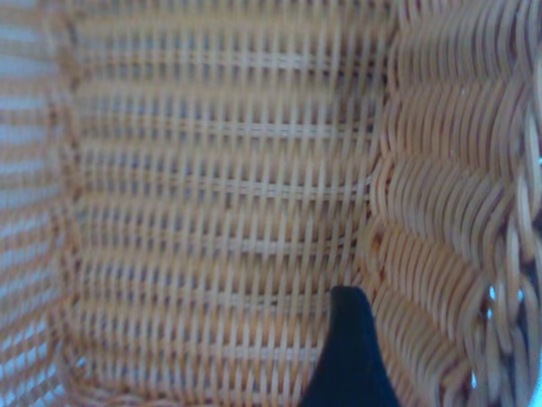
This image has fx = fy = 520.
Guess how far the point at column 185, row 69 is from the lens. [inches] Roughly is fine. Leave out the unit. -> 8
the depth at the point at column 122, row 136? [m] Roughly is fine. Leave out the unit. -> 0.20
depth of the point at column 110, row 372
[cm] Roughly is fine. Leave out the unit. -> 22
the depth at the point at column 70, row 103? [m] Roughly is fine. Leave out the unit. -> 0.20
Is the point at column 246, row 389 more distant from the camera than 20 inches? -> No
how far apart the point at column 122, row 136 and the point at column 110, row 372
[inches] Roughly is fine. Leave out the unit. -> 4
